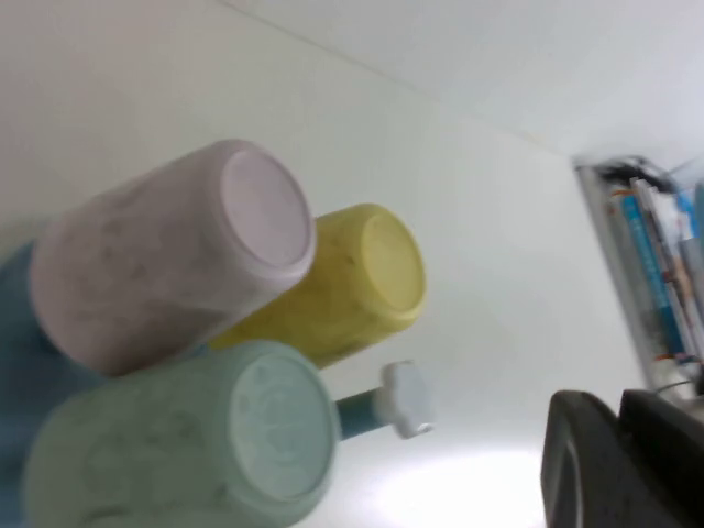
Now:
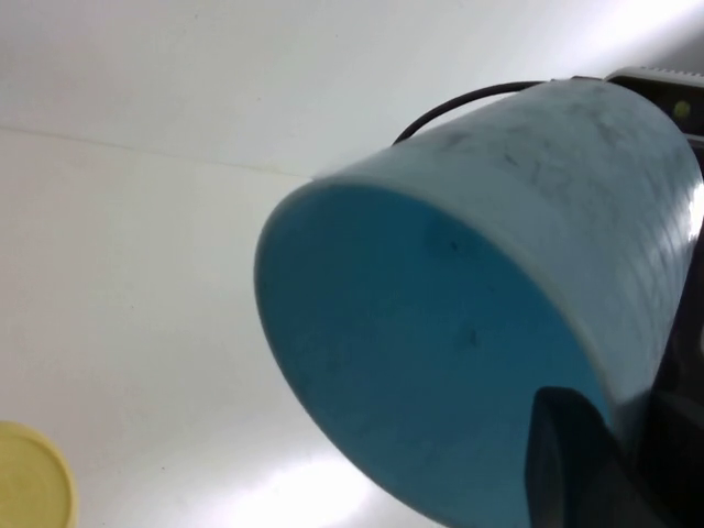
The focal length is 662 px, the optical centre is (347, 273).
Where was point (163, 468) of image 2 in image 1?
[417, 366]
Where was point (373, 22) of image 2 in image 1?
out of view
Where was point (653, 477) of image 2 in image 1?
on the gripper
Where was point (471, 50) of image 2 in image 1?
out of view
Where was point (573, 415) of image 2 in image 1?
on the gripper
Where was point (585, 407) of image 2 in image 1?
on the gripper
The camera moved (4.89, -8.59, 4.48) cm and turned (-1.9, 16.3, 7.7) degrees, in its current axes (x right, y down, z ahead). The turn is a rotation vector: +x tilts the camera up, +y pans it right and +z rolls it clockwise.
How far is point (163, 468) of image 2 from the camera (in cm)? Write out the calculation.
Match in image 1: (417, 366)
Lens distortion: small
Without the rotation = (417, 366) rotated by (1.9, -16.3, -7.7) degrees = (238, 347)
Disparity in y = 347 − 468 = -121 px
Pixels from centre = 347 − 273 = 74 px
Depth = (focal length × move down − pixels from centre × move ahead) / disparity = (662 × (-8.59) − 74 × 4.48) / (-121) = (-5686.58 − 331.52) / (-121) = -6018.1 / (-121) = 49.7 cm
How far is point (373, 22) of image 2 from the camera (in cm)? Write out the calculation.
Match in image 1: out of view, so can't triangulate
Estimated depth ≈ 57.9 cm
